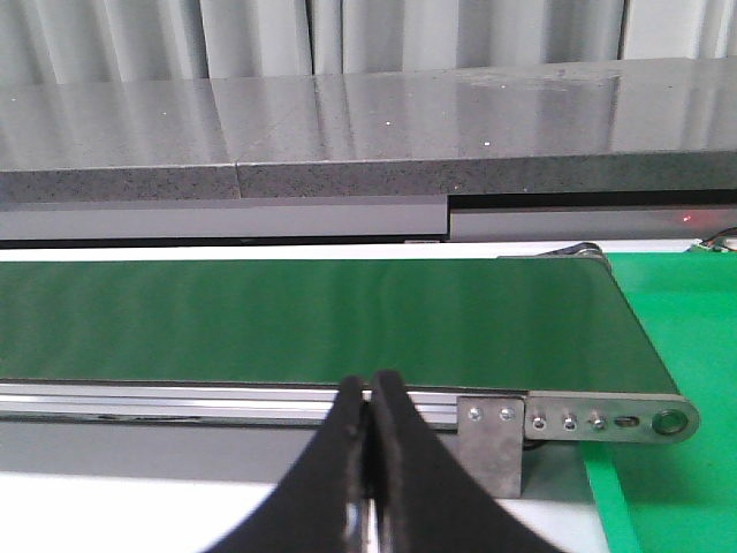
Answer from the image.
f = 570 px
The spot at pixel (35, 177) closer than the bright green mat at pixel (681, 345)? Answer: no
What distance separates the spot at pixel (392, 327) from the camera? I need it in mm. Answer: Somewhere near 349 millimetres.
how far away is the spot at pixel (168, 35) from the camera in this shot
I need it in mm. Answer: Close to 1153 millimetres.
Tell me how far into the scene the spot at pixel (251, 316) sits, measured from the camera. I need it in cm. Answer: Somewhere near 37.0 centimetres.
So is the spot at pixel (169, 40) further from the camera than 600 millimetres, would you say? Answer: yes
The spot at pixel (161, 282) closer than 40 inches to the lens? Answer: yes
